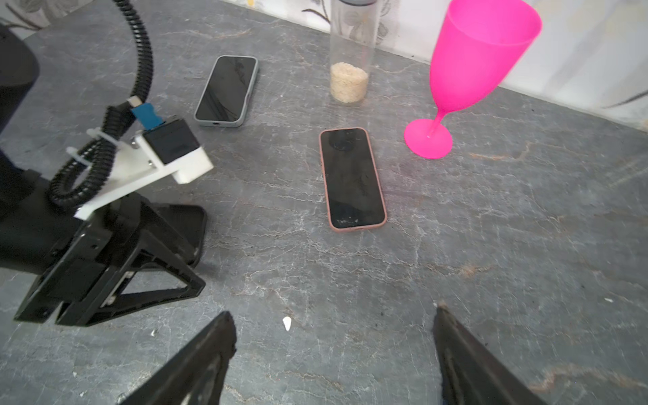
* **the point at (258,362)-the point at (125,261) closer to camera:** the point at (125,261)
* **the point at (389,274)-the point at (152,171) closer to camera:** the point at (152,171)
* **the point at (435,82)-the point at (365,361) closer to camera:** the point at (365,361)
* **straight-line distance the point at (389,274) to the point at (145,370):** 10.3 in
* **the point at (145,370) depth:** 8.7 in
